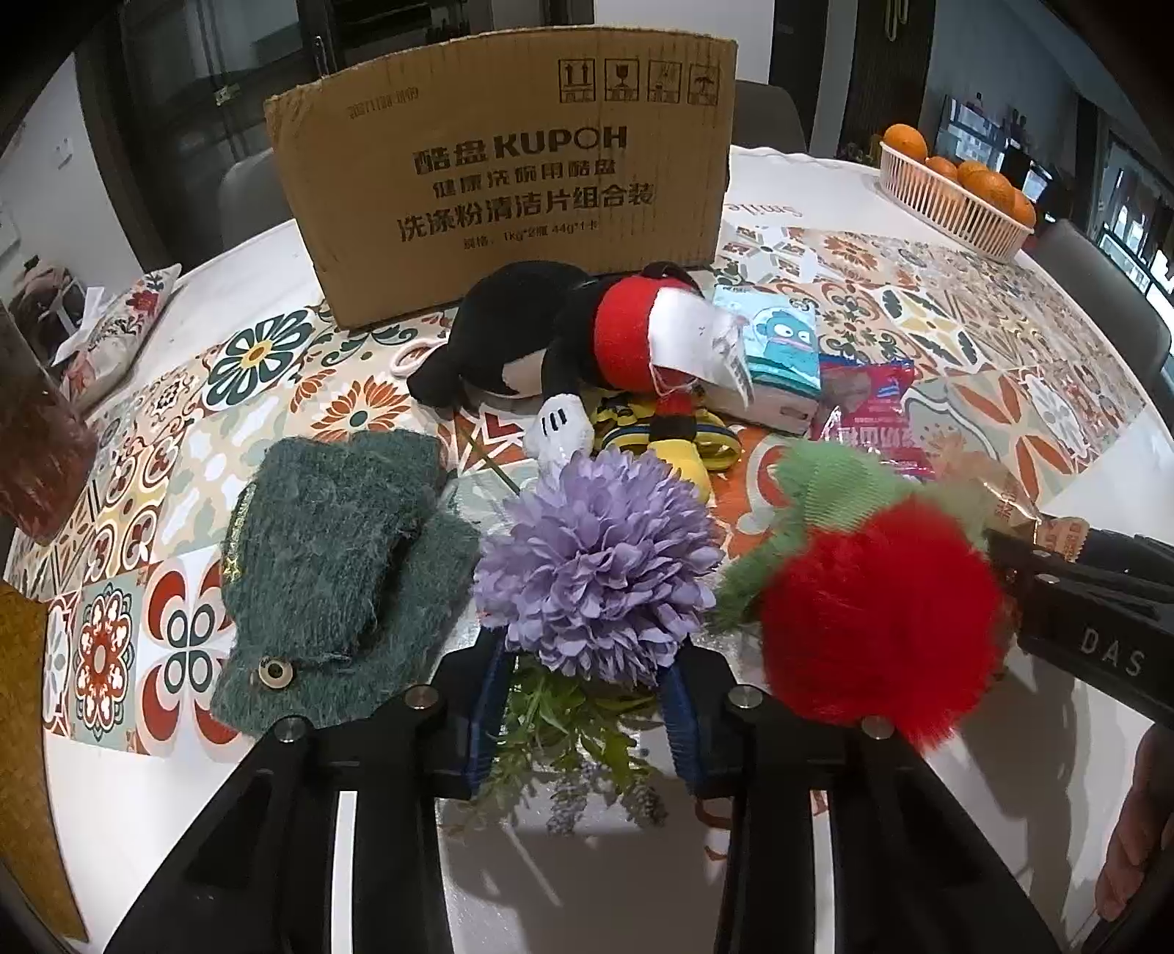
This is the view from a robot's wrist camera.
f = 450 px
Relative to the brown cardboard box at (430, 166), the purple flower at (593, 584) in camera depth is closer.
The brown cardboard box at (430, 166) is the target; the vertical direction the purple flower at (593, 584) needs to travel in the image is up.
